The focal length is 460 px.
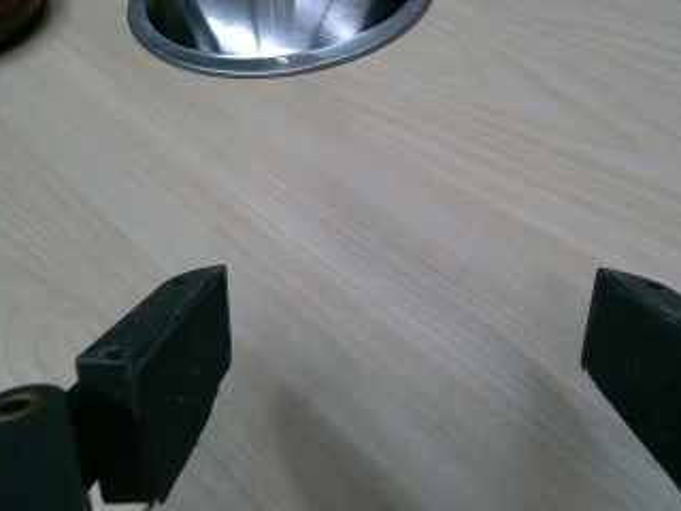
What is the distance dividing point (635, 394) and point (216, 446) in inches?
3.46

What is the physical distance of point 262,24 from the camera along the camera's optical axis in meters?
0.204

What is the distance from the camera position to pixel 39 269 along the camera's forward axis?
144mm

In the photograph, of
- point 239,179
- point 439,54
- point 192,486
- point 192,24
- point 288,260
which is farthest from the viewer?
point 192,24

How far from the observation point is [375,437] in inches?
4.20

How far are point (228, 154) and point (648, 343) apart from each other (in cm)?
13.8

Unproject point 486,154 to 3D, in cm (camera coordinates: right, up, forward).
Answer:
(4.9, 3.4, 15.4)

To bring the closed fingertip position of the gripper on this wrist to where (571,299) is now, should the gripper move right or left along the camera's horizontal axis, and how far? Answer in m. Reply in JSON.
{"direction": "right", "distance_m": 0.048}

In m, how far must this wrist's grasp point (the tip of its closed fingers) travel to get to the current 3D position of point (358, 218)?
0.037

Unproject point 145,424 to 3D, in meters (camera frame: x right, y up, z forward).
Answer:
(-0.026, -0.022, 0.062)

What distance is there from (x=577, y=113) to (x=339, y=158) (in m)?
0.087

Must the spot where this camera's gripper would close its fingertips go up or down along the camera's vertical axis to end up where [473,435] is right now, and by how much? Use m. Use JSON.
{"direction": "down", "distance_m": 0.035}

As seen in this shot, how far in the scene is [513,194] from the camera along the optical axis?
14.4 cm

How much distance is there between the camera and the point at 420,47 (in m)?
0.192

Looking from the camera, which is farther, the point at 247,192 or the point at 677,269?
the point at 247,192

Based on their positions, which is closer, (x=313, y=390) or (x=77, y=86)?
(x=313, y=390)

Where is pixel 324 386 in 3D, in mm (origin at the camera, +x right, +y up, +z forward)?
(-4, -32, 115)

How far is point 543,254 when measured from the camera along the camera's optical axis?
0.427ft

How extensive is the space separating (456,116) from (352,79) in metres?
0.045

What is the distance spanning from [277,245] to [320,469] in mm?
64

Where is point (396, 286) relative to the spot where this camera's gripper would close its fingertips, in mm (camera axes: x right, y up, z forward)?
(2, -2, 17)

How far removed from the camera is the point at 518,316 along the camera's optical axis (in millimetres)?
120

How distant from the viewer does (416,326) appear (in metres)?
0.121

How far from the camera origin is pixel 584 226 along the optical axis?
0.441 feet

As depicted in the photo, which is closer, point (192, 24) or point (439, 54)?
point (439, 54)

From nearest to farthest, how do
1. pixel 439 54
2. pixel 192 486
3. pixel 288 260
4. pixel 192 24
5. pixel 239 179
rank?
pixel 192 486 → pixel 288 260 → pixel 239 179 → pixel 439 54 → pixel 192 24

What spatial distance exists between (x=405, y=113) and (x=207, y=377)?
12.4 centimetres
